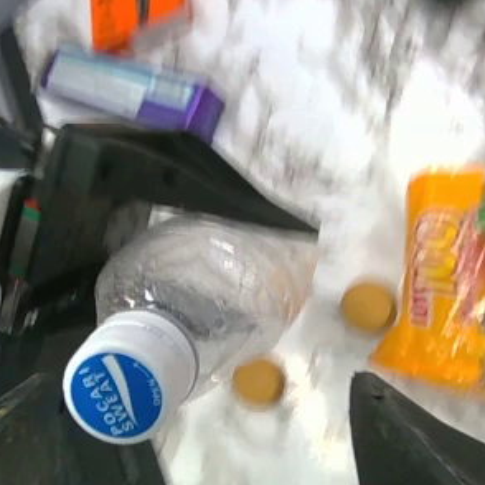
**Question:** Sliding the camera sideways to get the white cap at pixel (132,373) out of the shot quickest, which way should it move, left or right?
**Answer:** Right.

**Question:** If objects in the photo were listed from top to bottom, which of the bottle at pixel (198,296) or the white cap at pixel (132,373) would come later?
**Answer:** The white cap.

